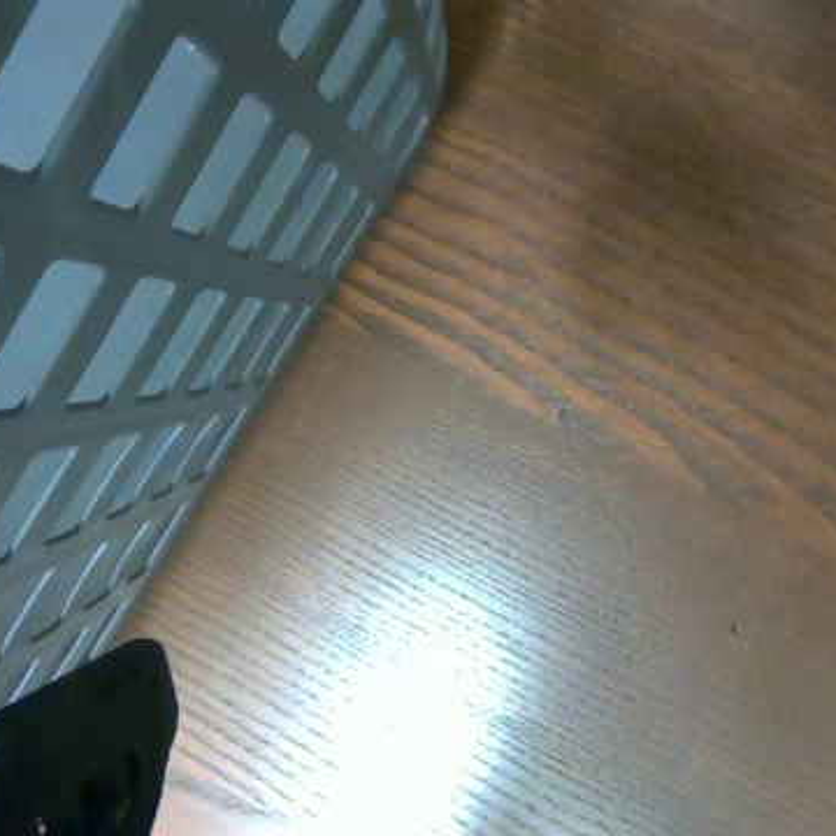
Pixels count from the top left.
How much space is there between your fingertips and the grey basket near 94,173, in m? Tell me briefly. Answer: About 0.099 m.
